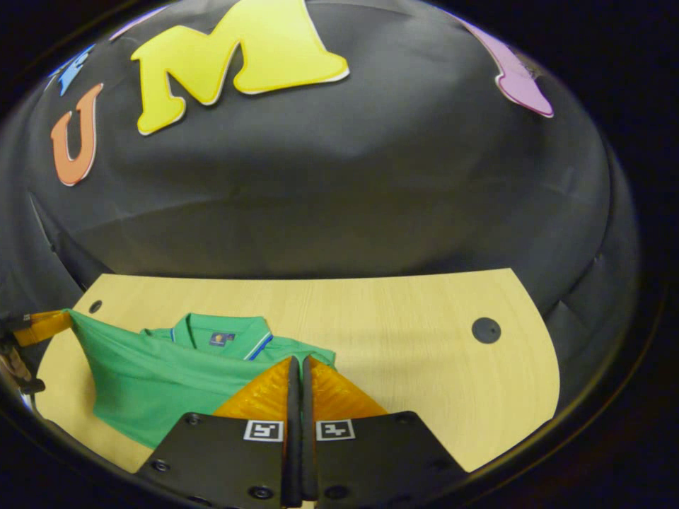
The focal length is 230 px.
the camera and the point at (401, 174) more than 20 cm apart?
Yes.
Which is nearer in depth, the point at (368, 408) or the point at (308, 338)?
The point at (368, 408).
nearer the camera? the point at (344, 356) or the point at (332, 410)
The point at (332, 410).
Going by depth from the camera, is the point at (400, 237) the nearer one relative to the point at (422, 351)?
No.
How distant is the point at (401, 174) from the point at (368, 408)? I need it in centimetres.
Around 29.0 cm.
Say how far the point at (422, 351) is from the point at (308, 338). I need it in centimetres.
Around 16.2 cm.
